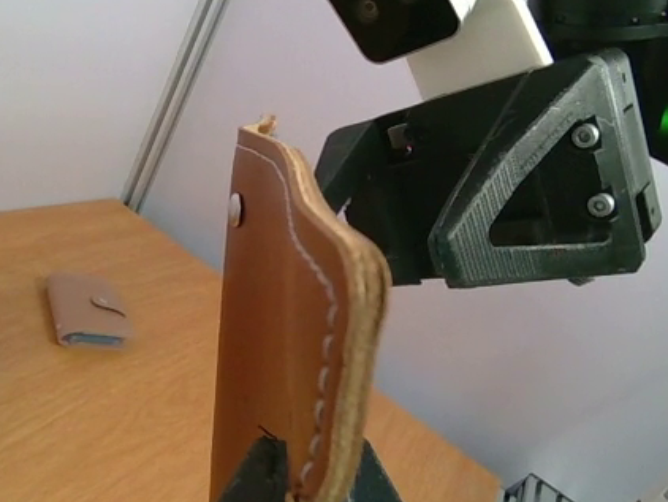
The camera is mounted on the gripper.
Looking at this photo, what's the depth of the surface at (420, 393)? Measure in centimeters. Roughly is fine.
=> 87 cm.
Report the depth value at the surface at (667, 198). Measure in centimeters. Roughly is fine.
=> 73 cm.
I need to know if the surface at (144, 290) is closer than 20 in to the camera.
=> No.
